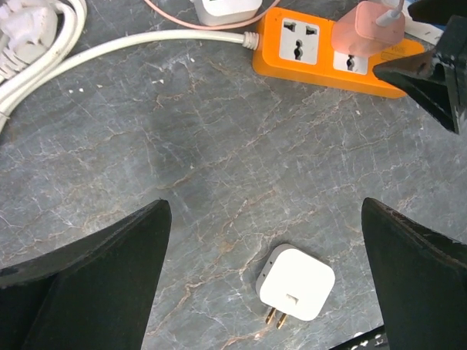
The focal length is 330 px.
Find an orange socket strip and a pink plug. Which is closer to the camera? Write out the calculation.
Orange socket strip: at (305, 66), depth ~ 27.8 cm
Pink plug: at (368, 30), depth ~ 24.7 cm
Depths: 24.7 < 27.8
Closer: pink plug
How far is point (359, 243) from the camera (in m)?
0.338
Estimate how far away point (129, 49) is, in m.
0.266
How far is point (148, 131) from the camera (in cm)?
27.3
